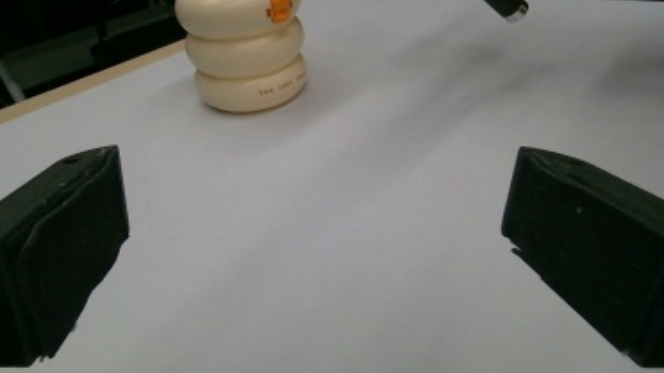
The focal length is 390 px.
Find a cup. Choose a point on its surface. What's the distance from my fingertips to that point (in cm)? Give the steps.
Where the fingertips would meet: at (320, 184), depth ≈ 11.4 cm
Cup: at (236, 6), depth ≈ 28.3 cm
Forward = object depth − fingertip depth = 28.3 − 11.4 = 16.9 cm
Right of the fingertips ≈ -4.7 cm
Down from the fingertips ≈ -11.9 cm
Distance = √(forward² + right² + down²) = √(16.9² + (-4.7)² + (-11.9)²) = 21.2 cm
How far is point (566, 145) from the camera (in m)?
0.259
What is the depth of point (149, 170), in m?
0.284
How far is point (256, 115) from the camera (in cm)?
33.4
